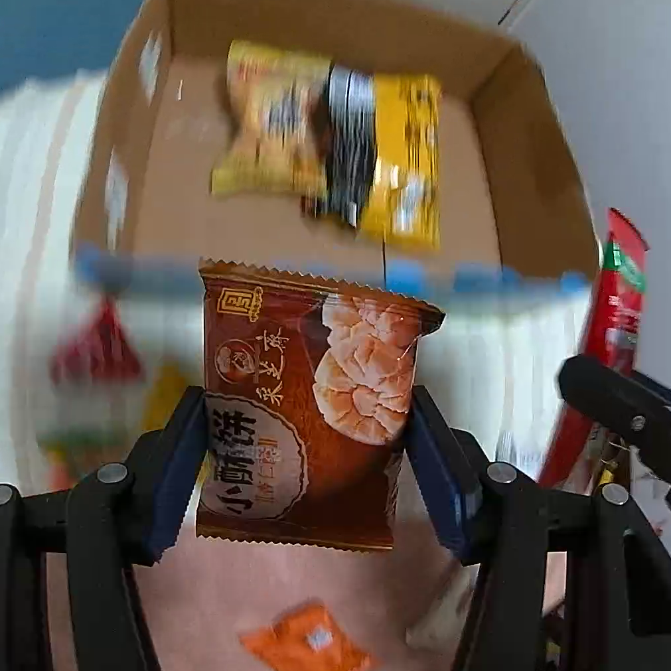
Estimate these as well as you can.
Toward the blue pillow at (49, 1), does the brown snack packet at (308, 400) need to move up or down in the image?
=> Up.
Would a robot that picked up the brown snack packet at (308, 400) and carried it to the red packet at (96, 354) need to move it farther from the camera or closer to the camera?
=> Farther.
In camera terms, the target is the blue pillow at (49, 1): what left/right, up/down and forward/back move should the orange sachet at (308, 641) make to get there? In millimetres, please.
=> Left by 684 mm, up by 1048 mm, forward by 452 mm.
Measured from the red packet at (96, 354), is the orange sachet up or down in the camera frame?
=> Down.
I'm curious, is the brown snack packet at (308, 400) wider than 30 mm?
=> Yep.
Someone wants to drag the brown snack packet at (308, 400) to the blue pillow at (49, 1). Do they drag it right or left in the picture?
=> Left.
The orange sachet is the destination. Which way should the red packet at (96, 354) be pushed: left or right?
=> Right.
